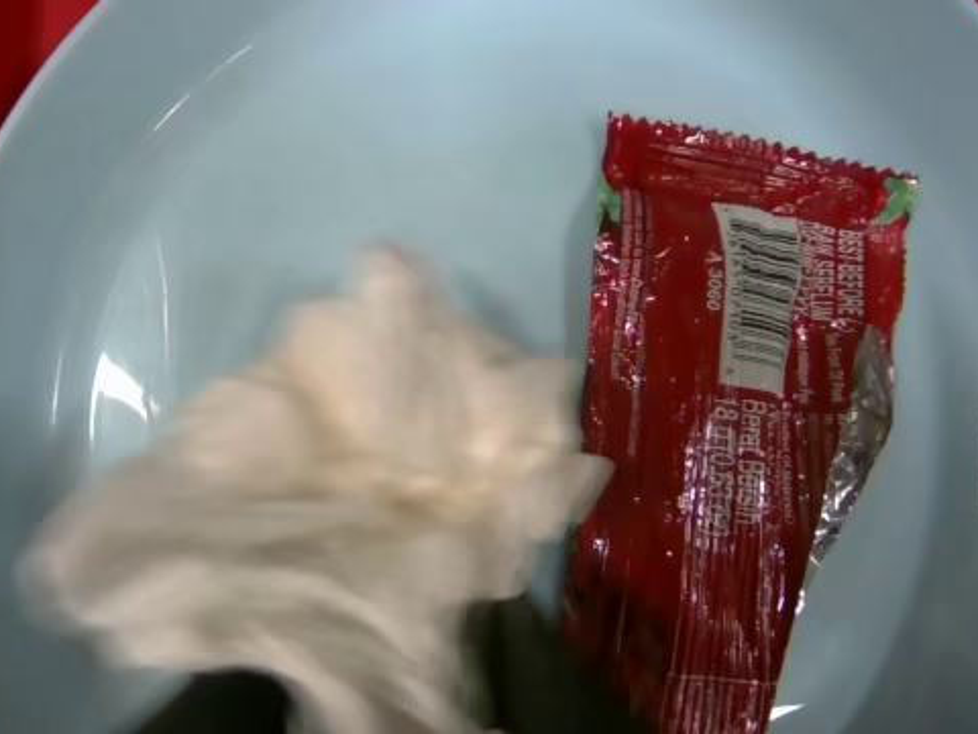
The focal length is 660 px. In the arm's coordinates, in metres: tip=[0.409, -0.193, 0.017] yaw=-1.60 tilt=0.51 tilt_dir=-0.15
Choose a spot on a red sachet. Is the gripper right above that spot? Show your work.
Red sachet: at (748, 276)
Spot straight below the gripper: (397, 602)
Error right in the image ~ 0.060 m
Error up in the image ~ 0.050 m
Image right, in the arm's axes = (cos(yaw), sin(yaw)) = (cos(-1.60), sin(-1.60)) = (-0.029, -1.000)
Image up, in the arm's axes = (-sin(yaw), cos(yaw)) = (1.000, -0.029)
Move = error right * image right + error up * image up = 0.060 * (-0.029, -1.000) + 0.050 * (1.000, -0.029) = (0.048, -0.061) m
Goal = tip + move = (0.409, -0.193) + (0.048, -0.061) = (0.457, -0.254) m
Distance to move = sqrt(0.048**2 + (-0.061)**2) = 0.078 m
Lined up (within 0.02 m)? 0.078 >= 0.02, so no
